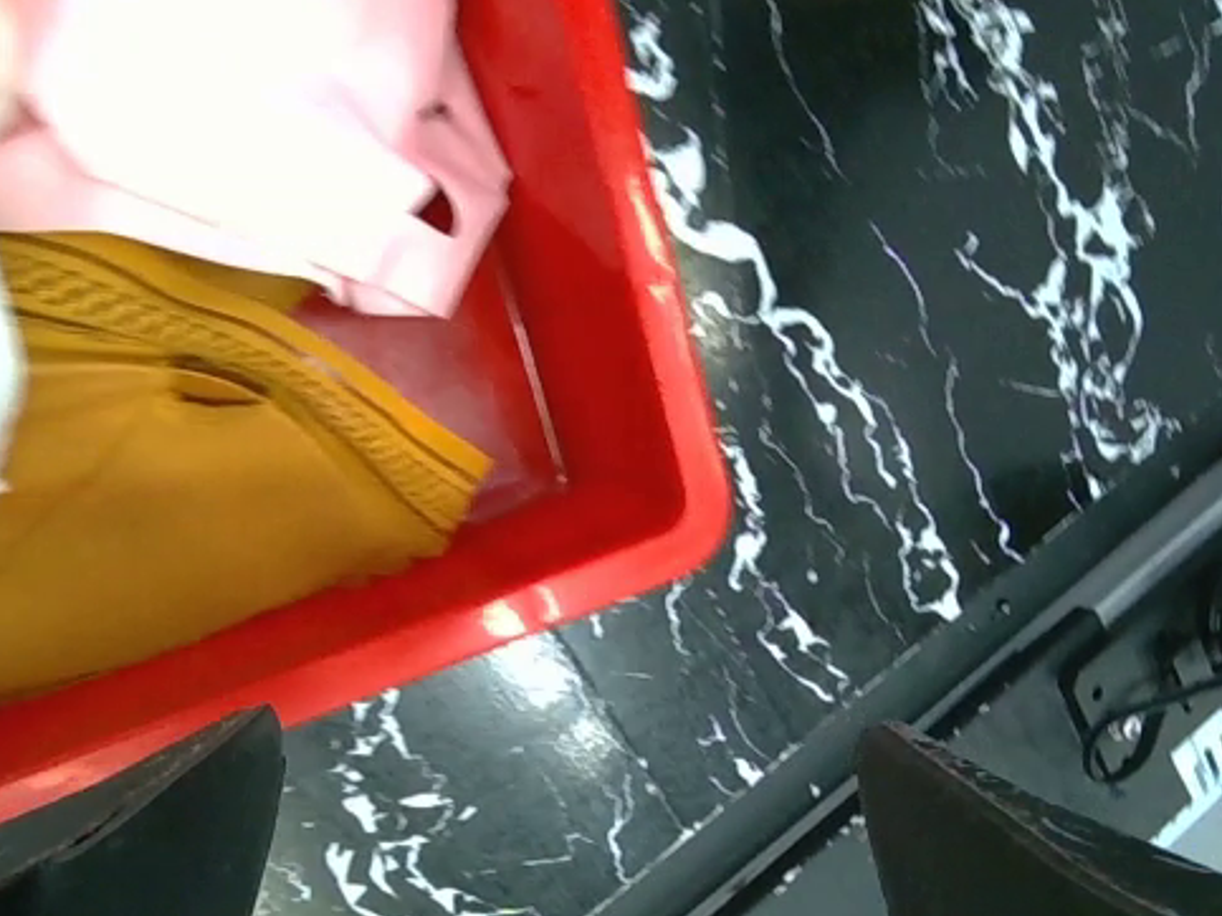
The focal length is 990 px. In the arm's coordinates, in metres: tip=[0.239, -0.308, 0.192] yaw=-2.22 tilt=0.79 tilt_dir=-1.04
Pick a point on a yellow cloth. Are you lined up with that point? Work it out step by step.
Yellow cloth: pixel (211, 466)
Going straight down, the gripper lands at: (435, 630)
Offset right in the picture ≈ -0.050 m
Offset up in the picture ≈ 0.039 m
Picture right, in the arm's axes = (cos(yaw), sin(yaw)) = (cos(-2.22), sin(-2.22)) = (-0.605, -0.797)
Picture up, in the arm's axes = (-sin(yaw), cos(yaw)) = (0.797, -0.605)
Move = offset right · picture right + offset up · picture up = -0.050 · (-0.605, -0.797) + 0.039 · (0.797, -0.605) = (0.061, 0.016) m
New position = tip + move = (0.239, -0.308) + (0.061, 0.016) = (0.300, -0.292) m
Distance to move = √(0.061² + 0.016²) = 0.063 m
Lined up (within 0.02 m)? 0.063 ≥ 0.02, so no
